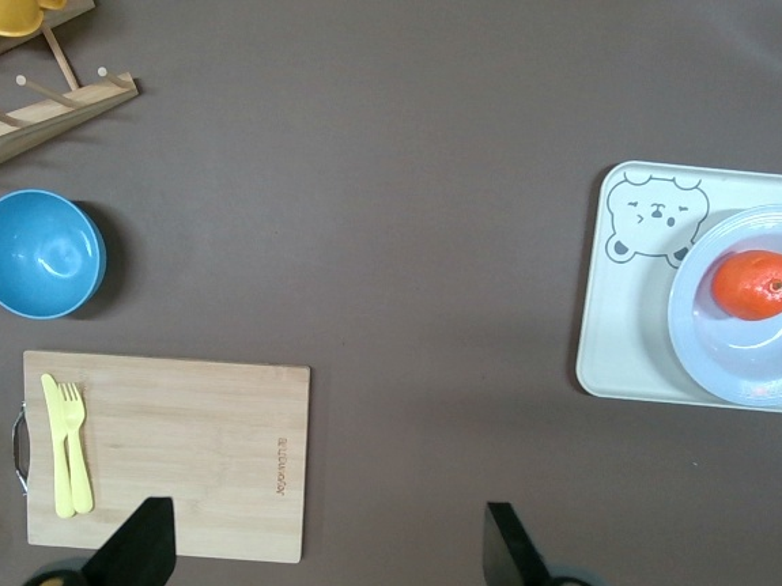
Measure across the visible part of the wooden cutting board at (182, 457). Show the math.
True size ≈ 32.4 cm
Edge pixels: (30, 448), (304, 465)
Apparent size = √((304 - 30)² + (465 - 448)²) = 275 px
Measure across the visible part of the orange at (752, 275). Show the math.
True size ≈ 7.4 cm
Edge pixels: (752, 250), (752, 320)
Apparent size = 320 - 250 = 70 px
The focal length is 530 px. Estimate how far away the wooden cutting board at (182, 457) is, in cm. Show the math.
Distance from the camera = focal length × true size / apparent size = 530 × 32.4 / 275 = 62.4 cm
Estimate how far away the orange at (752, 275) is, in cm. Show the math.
Distance from the camera = focal length × true size / apparent size = 530 × 7.4 / 70 = 56.0 cm
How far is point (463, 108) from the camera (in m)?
0.578
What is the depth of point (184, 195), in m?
0.590
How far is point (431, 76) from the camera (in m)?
0.574
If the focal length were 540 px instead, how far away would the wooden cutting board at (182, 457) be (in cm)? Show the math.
Distance from the camera = focal length × true size / apparent size = 540 × 32.4 / 275 = 63.6 cm
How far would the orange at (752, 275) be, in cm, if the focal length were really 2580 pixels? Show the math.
Distance from the camera = focal length × true size / apparent size = 2580 × 7.4 / 70 = 272.7 cm
